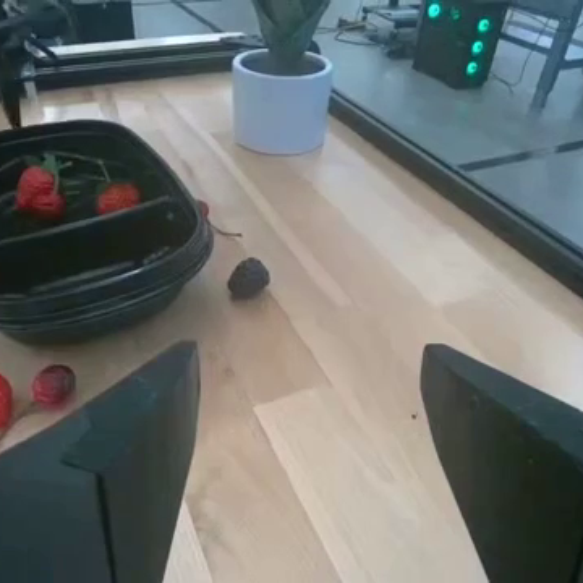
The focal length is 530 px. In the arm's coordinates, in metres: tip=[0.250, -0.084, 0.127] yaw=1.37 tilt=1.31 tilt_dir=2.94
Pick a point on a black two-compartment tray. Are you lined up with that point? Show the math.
Black two-compartment tray: at (68, 302)
Where the gripper would land if lowered vertically: below the picture
Offset right in the picture ≈ -0.106 m
Offset up in the picture ≈ 0.135 m
Picture right, in the arm's axes = (cos(yaw), sin(yaw)) = (cos(1.37), sin(1.37)) = (0.199, 0.980)
Picture up, in the arm's axes = (-sin(yaw), cos(yaw)) = (-0.980, 0.199)
Move = offset right · picture right + offset up · picture up = -0.106 · (0.199, 0.980) + 0.135 · (-0.980, 0.199) = (-0.153, -0.077) m
Target = tip + move = (0.250, -0.084) + (-0.153, -0.077) = (0.097, -0.161) m
Length of the move = √((-0.153)² + (-0.077)²) = 0.171 m
Lined up (within 0.02 m)? 0.171 ≥ 0.02, so no
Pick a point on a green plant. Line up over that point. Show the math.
Green plant: at (298, 26)
Where the gripper would land if lowered vertically: below the picture
Offset right in the picture ≈ 0.023 m
Offset up in the picture ≈ 0.429 m
Picture right, in the arm's axes = (cos(yaw), sin(yaw)) = (cos(1.37), sin(1.37)) = (0.199, 0.980)
Picture up, in the arm's axes = (-sin(yaw), cos(yaw)) = (-0.980, 0.199)
Move = offset right · picture right + offset up · picture up = 0.023 · (0.199, 0.980) + 0.429 · (-0.980, 0.199) = (-0.416, 0.108) m
Target = tip + move = (0.250, -0.084) + (-0.416, 0.108) = (-0.166, 0.024) m
Length of the move = √((-0.416)² + 0.108²) = 0.430 m
Lined up before moving (within 0.02 m)? 0.430 ≥ 0.02, so no
